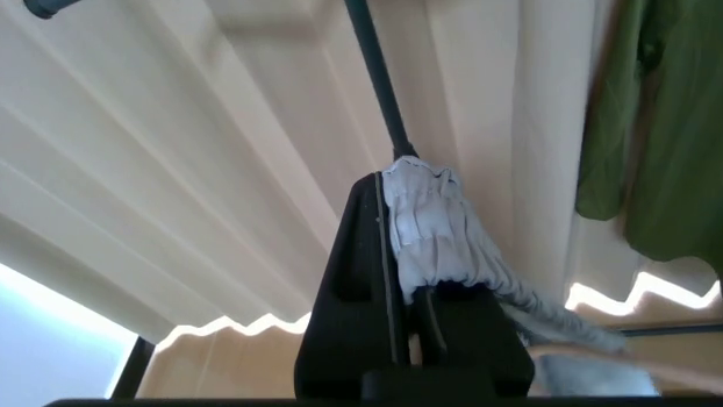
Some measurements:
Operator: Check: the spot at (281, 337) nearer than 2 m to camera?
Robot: Yep
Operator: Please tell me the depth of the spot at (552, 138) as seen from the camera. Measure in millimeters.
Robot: 591 mm
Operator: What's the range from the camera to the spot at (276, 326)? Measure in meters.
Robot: 1.443 m
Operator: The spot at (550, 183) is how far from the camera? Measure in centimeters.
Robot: 67.3 cm
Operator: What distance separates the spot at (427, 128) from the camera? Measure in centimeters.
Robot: 70.5 cm
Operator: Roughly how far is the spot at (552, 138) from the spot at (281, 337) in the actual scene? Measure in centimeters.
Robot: 117.0 cm
